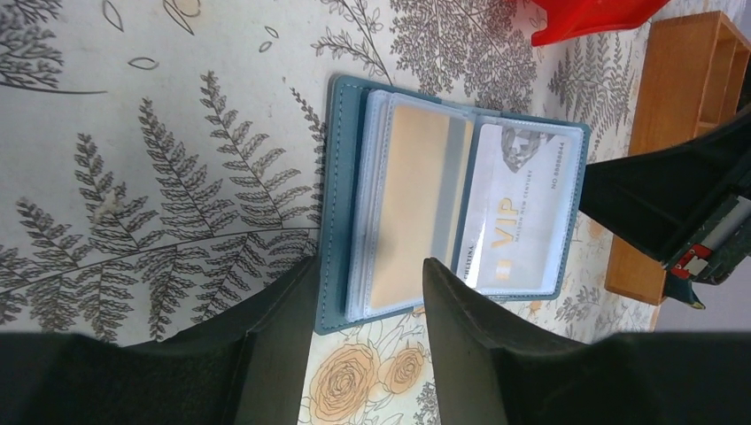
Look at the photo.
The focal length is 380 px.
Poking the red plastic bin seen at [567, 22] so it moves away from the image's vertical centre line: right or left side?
left
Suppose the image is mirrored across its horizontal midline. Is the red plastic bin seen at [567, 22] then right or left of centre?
right
